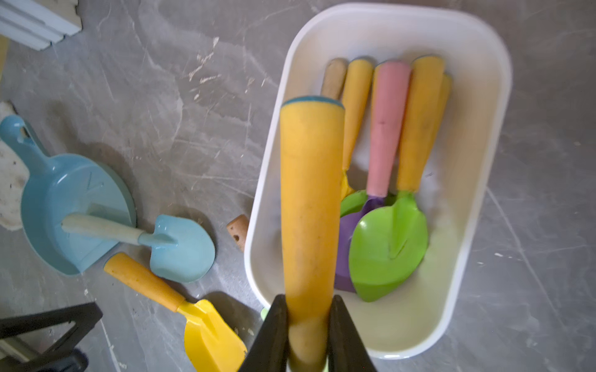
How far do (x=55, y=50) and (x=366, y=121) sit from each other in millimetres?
470

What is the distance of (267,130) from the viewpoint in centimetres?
24.9

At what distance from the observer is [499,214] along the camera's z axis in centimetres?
20.0

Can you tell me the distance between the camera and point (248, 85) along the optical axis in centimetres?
25.4

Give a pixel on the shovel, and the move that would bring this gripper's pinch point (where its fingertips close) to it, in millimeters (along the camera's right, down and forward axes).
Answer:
(309, 193), offset (1, -48, -20)

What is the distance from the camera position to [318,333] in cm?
8.0

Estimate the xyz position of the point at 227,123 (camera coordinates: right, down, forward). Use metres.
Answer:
(-0.094, -0.074, 0.260)

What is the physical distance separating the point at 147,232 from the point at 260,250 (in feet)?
0.593

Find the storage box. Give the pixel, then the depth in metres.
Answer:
(473, 135), 0.157 metres

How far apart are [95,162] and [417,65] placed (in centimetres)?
38.4

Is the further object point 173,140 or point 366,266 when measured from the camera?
point 173,140

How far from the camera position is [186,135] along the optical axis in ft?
0.891

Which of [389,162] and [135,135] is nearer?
[389,162]

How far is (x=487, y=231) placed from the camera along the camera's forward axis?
0.662 ft

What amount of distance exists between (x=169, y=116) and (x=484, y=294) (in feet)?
1.322

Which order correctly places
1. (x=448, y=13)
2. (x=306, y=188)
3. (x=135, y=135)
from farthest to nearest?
(x=135, y=135) > (x=448, y=13) > (x=306, y=188)

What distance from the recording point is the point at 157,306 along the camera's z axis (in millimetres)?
280

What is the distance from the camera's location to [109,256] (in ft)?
0.970

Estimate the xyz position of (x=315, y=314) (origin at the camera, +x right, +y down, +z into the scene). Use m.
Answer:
(0.004, 0.045, 0.079)
